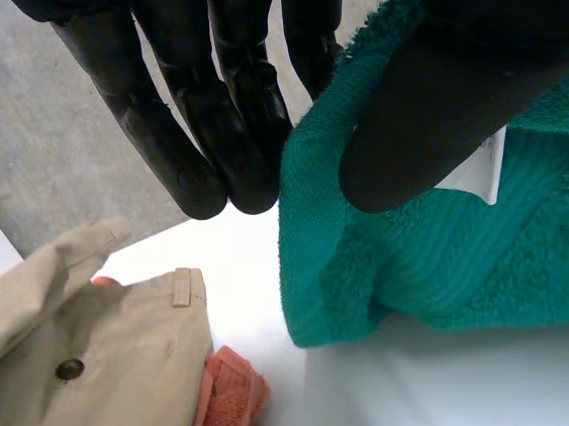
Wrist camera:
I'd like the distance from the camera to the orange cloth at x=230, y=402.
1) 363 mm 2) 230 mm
2
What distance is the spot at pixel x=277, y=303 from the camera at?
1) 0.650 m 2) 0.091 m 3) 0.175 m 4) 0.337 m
4
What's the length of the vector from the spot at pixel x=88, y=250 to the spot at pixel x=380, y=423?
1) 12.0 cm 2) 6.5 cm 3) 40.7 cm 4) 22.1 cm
4
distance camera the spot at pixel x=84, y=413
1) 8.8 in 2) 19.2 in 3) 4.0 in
1
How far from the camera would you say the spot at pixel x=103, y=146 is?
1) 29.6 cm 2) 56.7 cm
2
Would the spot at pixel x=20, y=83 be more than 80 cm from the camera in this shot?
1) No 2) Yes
1
